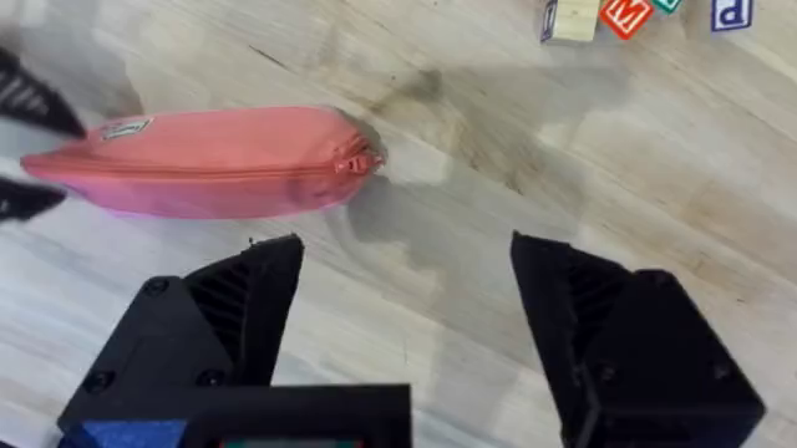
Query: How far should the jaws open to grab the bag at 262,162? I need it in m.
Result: 0.079
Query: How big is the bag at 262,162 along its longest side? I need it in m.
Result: 0.229
